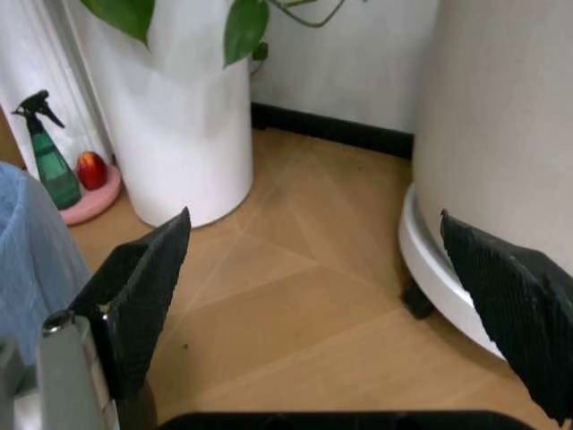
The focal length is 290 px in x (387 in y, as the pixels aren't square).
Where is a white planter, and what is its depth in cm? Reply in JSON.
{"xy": [175, 112], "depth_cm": 58.0}
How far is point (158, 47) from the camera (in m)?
0.515
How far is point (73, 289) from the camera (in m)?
0.229
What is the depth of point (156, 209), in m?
0.698
